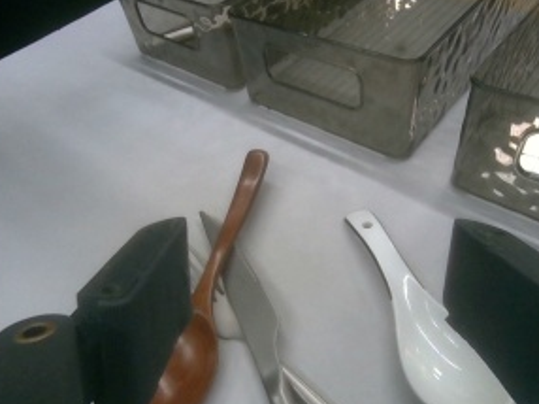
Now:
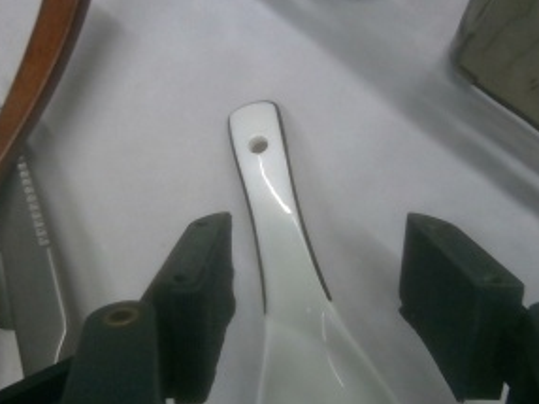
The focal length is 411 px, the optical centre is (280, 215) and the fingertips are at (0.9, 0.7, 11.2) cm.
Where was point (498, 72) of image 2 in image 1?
[479, 185]
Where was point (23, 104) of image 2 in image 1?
[238, 216]
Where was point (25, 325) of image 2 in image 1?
[250, 328]
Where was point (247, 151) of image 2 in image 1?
[362, 228]
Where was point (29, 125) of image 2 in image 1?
[241, 226]
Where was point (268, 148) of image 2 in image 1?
[373, 225]
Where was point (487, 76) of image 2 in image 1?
[474, 188]
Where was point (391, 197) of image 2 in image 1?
[439, 246]
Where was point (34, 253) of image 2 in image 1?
[253, 288]
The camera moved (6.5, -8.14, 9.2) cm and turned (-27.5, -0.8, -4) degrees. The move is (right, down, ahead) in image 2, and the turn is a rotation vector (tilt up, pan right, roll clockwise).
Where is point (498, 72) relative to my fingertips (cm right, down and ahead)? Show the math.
Same point in image 1: (479, 185)
Lens distortion: small
Corrected for the turn = (479, 185) rotated by (27.5, 0.8, 4) degrees = (529, -21)
Parallax in y = -21 - 72 = -93 px
Pixels from centre = -21 - 215 = -236 px
Depth = (focal length · move down - pixels from centre · move ahead) / parallax = (411 · (-8.14) - (-236) · 9.2) / (-93) = (-3345.54 - (-2171.2)) / (-93) = -1174.34 / (-93) = 12.6 cm
Right of the camera = (x - centre x) · depth / focal length = (498 - 280) · 12.6 / 411 = 6.7 cm
Down from the camera = (y - centre y) · depth / focal length = (72 - 215) · 12.6 / 411 = -4.4 cm
Offset = (right, down, depth) - fingertips = (6.7, -4.4, 12.6) - (0.9, 0.7, 11.2) = (5.8, -5.1, 1.4) cm
Would the fingertips close on that exact spot? no
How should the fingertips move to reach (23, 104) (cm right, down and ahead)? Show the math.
Same point in image 1: (238, 216)
Lens distortion: small
Corrected for the turn = (238, 216) rotated by (27.5, 0.8, 4) degrees = (247, -1)
Parallax in x = 247 - 23 = 224 px
Pixels from centre = 247 - 280 = -33 px
Depth = (focal length · move right - pixels from centre · move ahead) / parallax = (411 · 6.5 - (-33) · 9.2) / 224 = (2671.5 - (-303.6)) / 224 = 2975.1 / 224 = 13.3 cm
Right of the camera = (x - centre x) · depth / focal length = (23 - 280) · 13.3 / 411 = -8.3 cm
Down from the camera = (y - centre y) · depth / focal length = (104 - 215) · 13.3 / 411 = -3.6 cm
Offset = (right, down, depth) - fingertips = (-8.3, -3.6, 13.3) - (0.9, 0.7, 11.2) = (-9.2, -4.3, 2.1) cm
Would the fingertips close on that exact spot? no
